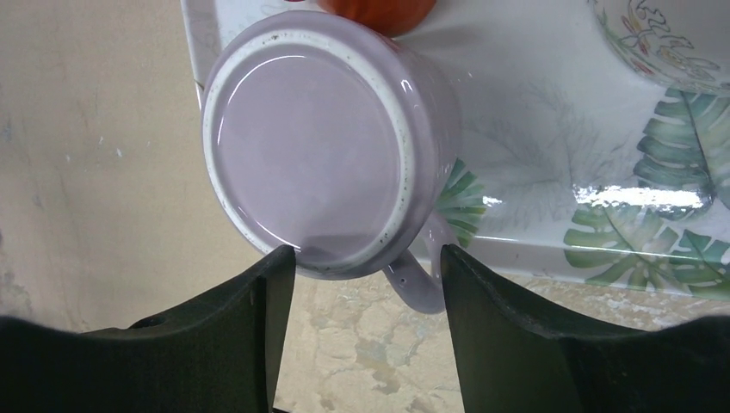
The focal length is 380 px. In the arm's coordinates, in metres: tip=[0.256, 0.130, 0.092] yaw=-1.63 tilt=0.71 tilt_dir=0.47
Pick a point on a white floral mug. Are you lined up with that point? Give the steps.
White floral mug: at (667, 34)
Spot straight below the gripper: (367, 250)
Error right in the picture: about 0.087 m
Error up in the picture: about 0.075 m
Picture right, in the arm's axes = (cos(yaw), sin(yaw)) = (cos(-1.63), sin(-1.63)) = (-0.059, -0.998)
Picture up, in the arm's axes = (-sin(yaw), cos(yaw)) = (0.998, -0.059)
Move = error right * picture right + error up * picture up = 0.087 * (-0.059, -0.998) + 0.075 * (0.998, -0.059) = (0.070, -0.091) m
New position = tip + move = (0.256, 0.130) + (0.070, -0.091) = (0.326, 0.039) m
Length of the move = sqrt(0.070^2 + (-0.091)^2) = 0.115 m
Lined up (within 0.02 m)? 0.115 >= 0.02, so no
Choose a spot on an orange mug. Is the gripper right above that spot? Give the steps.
Orange mug: at (391, 16)
Spot straight below the gripper: (367, 250)
Error right in the picture: about -0.011 m (measured parallel to the ground, though from here the point appears right of the landing spot)
Error up in the picture: about 0.094 m
Picture right, in the arm's axes = (cos(yaw), sin(yaw)) = (cos(-1.63), sin(-1.63)) = (-0.059, -0.998)
Picture up, in the arm's axes = (-sin(yaw), cos(yaw)) = (0.998, -0.059)
Move = error right * picture right + error up * picture up = -0.011 * (-0.059, -0.998) + 0.094 * (0.998, -0.059) = (0.094, 0.005) m
New position = tip + move = (0.256, 0.130) + (0.094, 0.005) = (0.350, 0.135) m
Length of the move = sqrt(0.094^2 + 0.005^2) = 0.094 m
Lined up (within 0.02 m)? 0.094 >= 0.02, so no
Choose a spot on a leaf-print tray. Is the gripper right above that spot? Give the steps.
Leaf-print tray: at (584, 200)
Spot straight below the gripper: (367, 250)
Error right in the picture: about 0.082 m
Error up in the picture: about 0.011 m
Picture right, in the arm's axes = (cos(yaw), sin(yaw)) = (cos(-1.63), sin(-1.63)) = (-0.059, -0.998)
Picture up, in the arm's axes = (-sin(yaw), cos(yaw)) = (0.998, -0.059)
Move = error right * picture right + error up * picture up = 0.082 * (-0.059, -0.998) + 0.011 * (0.998, -0.059) = (0.006, -0.082) m
New position = tip + move = (0.256, 0.130) + (0.006, -0.082) = (0.262, 0.048) m
Length of the move = sqrt(0.006^2 + (-0.082)^2) = 0.082 m
Lined up (within 0.02 m)? 0.082 >= 0.02, so no
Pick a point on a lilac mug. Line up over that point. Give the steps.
Lilac mug: at (333, 120)
Spot straight below the gripper: (367, 250)
Error right in the picture: about -0.009 m
Error up in the picture: about 0.051 m
Picture right, in the arm's axes = (cos(yaw), sin(yaw)) = (cos(-1.63), sin(-1.63)) = (-0.059, -0.998)
Picture up, in the arm's axes = (-sin(yaw), cos(yaw)) = (0.998, -0.059)
Move = error right * picture right + error up * picture up = -0.009 * (-0.059, -0.998) + 0.051 * (0.998, -0.059) = (0.051, 0.006) m
New position = tip + move = (0.256, 0.130) + (0.051, 0.006) = (0.307, 0.136) m
Length of the move = sqrt(0.051^2 + 0.006^2) = 0.051 m
Lined up to begin with (within 0.02 m)? 0.051 >= 0.02, so no
